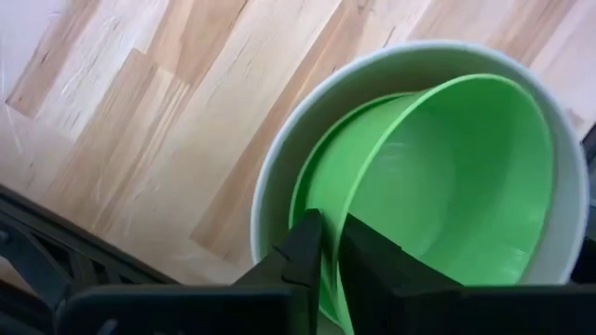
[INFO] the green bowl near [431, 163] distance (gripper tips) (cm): 8.3
